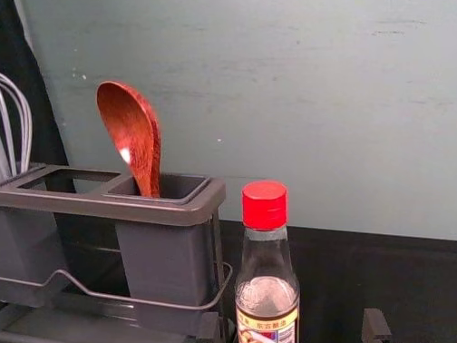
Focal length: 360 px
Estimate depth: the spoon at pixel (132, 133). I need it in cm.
27 centimetres

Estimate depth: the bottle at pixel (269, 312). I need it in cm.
24 centimetres

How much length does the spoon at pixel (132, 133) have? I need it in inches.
3 inches

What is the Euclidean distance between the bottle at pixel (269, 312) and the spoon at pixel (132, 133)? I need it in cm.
16 centimetres

